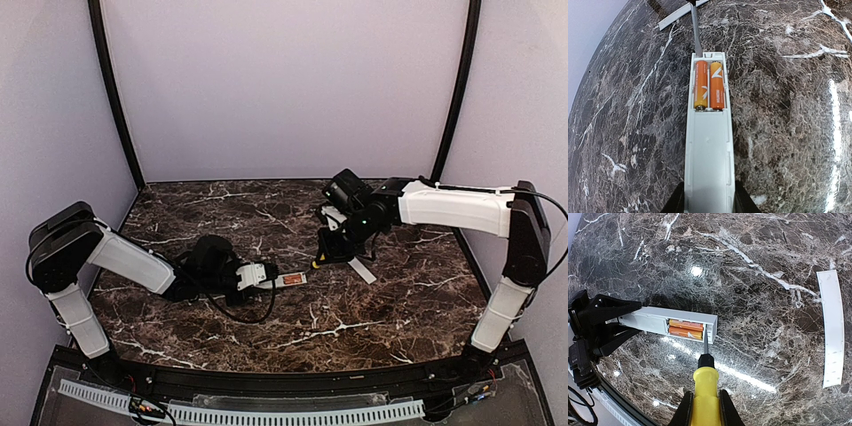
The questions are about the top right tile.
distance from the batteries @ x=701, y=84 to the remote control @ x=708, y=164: 2.2 in
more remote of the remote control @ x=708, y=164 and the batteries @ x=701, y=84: The batteries
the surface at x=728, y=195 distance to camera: 2.9 in
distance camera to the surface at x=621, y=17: 15.3 in
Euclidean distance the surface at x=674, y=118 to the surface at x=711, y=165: 3.1 in
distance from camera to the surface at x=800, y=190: 3.3 in
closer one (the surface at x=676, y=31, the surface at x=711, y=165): The surface at x=711, y=165
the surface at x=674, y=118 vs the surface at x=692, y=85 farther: The surface at x=674, y=118
